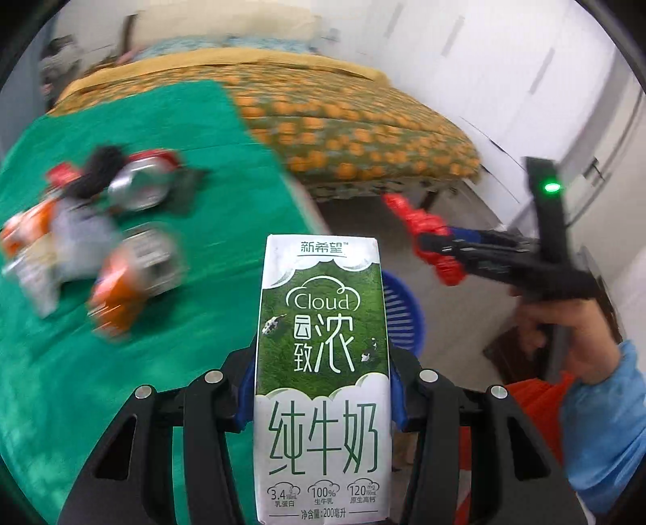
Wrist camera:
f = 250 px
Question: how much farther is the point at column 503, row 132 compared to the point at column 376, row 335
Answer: About 107.9 cm

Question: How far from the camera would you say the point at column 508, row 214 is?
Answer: About 137.5 cm

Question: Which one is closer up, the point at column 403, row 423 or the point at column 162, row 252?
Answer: The point at column 403, row 423

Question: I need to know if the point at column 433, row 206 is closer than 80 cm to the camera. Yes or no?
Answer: No

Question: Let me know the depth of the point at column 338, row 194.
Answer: About 79.8 cm

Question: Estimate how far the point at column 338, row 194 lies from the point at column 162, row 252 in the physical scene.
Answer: About 71.0 cm

